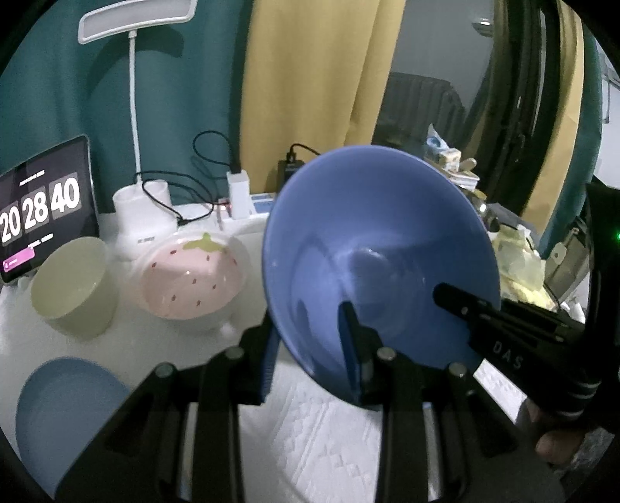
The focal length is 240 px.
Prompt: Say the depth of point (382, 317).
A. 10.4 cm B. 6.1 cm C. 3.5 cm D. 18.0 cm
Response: D

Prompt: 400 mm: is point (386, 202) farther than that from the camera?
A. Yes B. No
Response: B

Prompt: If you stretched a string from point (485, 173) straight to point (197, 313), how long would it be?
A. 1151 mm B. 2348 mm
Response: A

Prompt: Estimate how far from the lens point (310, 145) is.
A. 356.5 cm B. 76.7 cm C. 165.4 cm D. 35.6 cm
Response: D

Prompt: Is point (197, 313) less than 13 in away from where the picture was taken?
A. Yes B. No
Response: A

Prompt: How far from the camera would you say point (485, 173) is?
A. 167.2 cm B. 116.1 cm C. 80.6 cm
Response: C

